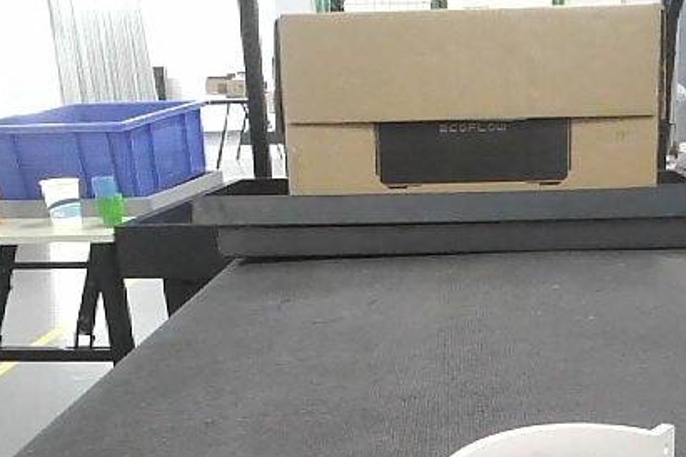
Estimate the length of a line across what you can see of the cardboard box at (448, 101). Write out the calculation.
Physical size ≈ 46.0 cm
Endpoints: (284, 106), (658, 95)
Size in pixels = √((658 − 284)² + (106 − 95)²) = 374 px
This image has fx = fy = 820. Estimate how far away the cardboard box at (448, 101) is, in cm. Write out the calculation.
Distance from the camera = focal length × physical size / size in pixels = 820 × 46.0 / 374 = 100.9 cm
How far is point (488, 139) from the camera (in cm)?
102.4
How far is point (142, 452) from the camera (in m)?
0.55
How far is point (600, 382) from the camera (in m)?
0.63
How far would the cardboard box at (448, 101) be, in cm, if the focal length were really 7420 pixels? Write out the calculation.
Distance from the camera = focal length × physical size / size in pixels = 7420 × 46.0 / 374 = 912.6 cm
